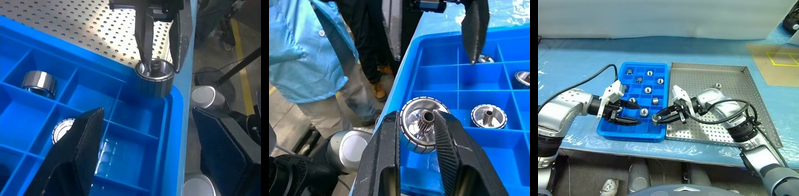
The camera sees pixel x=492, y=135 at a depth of 15.6 centimetres.
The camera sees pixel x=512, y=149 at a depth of 15.7 centimetres.
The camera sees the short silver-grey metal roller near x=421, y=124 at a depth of 10.3 centimetres.
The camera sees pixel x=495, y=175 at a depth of 5.8 centimetres.
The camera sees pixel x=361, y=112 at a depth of 100.1 centimetres.
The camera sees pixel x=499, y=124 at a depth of 16.5 centimetres.
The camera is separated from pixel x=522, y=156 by 14.7 centimetres.
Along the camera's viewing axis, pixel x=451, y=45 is 24.0 centimetres out.
